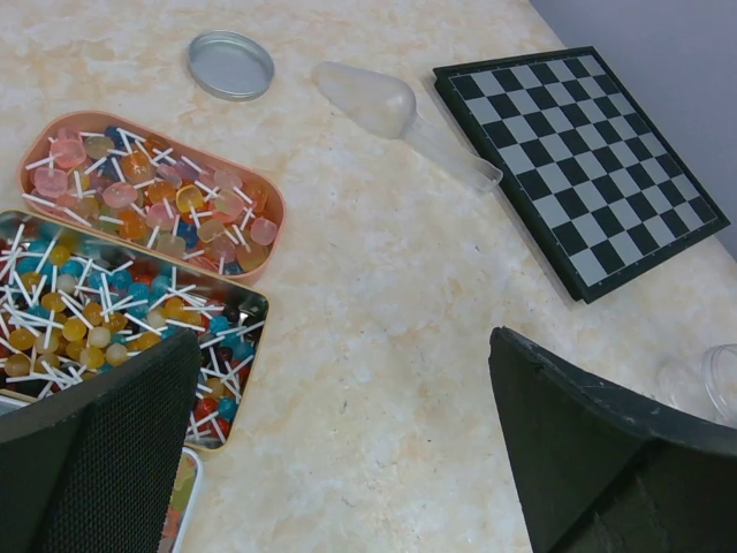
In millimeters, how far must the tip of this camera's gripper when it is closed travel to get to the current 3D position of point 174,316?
241

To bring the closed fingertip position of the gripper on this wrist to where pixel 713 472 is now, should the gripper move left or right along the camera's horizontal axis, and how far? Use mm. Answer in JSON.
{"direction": "right", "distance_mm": 48}

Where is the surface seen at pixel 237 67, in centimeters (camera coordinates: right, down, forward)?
(-13.4, -21.4, 50.1)

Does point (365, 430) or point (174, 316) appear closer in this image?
point (174, 316)

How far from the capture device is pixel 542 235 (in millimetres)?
538

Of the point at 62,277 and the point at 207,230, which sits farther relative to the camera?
the point at 207,230

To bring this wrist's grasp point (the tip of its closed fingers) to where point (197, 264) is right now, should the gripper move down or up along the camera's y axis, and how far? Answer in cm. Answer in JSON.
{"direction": "up", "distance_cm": 2.8}

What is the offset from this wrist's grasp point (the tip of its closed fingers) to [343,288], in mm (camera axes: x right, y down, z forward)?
(-15, -9, 292)

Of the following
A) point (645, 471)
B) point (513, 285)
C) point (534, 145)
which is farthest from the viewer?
point (534, 145)

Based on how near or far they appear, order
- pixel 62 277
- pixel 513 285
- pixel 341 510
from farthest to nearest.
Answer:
1. pixel 513 285
2. pixel 341 510
3. pixel 62 277

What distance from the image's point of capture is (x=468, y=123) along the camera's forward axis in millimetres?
575

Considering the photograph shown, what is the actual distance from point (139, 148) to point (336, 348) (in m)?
0.225

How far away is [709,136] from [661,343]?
12.81 inches

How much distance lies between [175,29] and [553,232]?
447 millimetres

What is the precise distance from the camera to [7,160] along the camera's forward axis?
37.5 centimetres

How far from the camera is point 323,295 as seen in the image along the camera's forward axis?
1.411ft

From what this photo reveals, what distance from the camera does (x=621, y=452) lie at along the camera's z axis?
0.080m

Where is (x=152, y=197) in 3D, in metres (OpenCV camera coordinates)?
(-0.163, -0.059, 0.367)

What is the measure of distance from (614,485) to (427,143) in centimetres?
51.2

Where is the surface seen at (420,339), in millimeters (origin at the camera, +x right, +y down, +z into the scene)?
(46, 56, 448)

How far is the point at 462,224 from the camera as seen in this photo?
52.7cm

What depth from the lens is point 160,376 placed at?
0.376 ft

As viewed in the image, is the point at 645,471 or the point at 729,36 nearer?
the point at 645,471

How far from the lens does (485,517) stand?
40.0cm

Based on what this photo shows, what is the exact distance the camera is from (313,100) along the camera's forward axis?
523 millimetres

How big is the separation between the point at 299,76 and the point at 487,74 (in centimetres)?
24.2

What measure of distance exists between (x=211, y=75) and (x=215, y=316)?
0.260 meters
